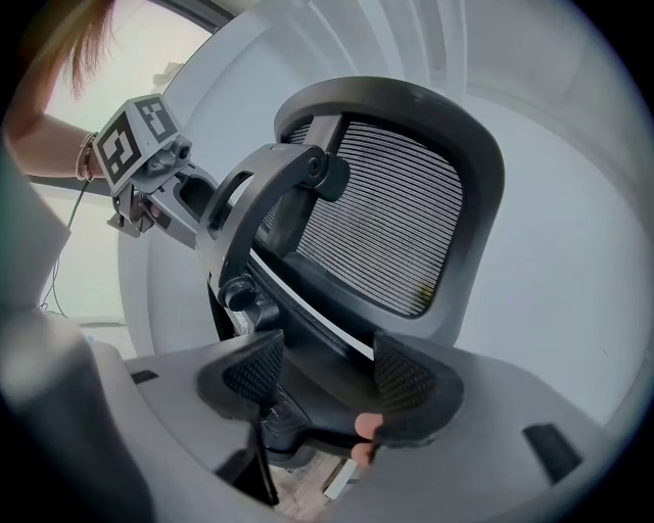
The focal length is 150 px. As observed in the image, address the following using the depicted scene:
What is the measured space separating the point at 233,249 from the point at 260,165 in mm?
64

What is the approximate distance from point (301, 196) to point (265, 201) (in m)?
0.033

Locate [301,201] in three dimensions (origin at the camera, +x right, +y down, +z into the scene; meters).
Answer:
(-0.020, -0.044, 0.116)

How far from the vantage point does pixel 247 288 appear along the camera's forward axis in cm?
9.4

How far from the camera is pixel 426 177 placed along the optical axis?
0.335 feet

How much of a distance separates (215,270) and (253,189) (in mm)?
60

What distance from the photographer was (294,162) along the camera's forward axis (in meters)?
0.093

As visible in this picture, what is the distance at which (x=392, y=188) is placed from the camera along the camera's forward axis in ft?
0.363

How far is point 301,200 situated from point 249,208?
4.2 cm

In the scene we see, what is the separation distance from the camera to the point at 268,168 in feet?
0.311

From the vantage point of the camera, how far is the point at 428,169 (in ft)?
0.331

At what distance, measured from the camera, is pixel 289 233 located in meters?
0.121

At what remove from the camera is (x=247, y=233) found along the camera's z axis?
0.301ft

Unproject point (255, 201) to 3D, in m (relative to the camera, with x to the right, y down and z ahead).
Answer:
(-0.045, -0.035, 0.089)

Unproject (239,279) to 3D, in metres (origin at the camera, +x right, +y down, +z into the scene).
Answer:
(-0.059, 0.014, 0.095)

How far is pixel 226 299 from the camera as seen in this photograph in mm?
89
